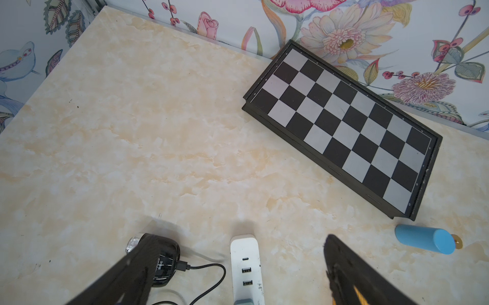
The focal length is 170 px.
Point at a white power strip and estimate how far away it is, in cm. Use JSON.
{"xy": [245, 264], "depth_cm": 23.4}
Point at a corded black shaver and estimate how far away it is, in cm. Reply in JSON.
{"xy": [166, 253], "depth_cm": 22.9}
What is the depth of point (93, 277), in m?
0.24
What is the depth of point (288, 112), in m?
0.29
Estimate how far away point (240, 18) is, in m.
0.33
